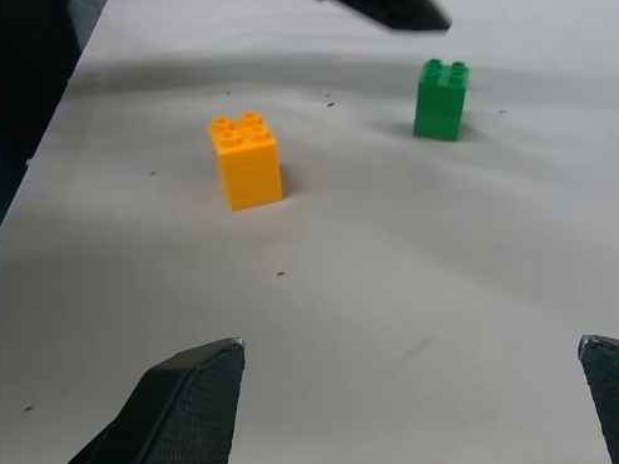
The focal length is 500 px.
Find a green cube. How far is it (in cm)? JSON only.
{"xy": [442, 83], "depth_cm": 28.8}
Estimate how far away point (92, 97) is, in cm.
32.3
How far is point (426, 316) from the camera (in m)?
0.214
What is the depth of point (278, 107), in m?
0.320
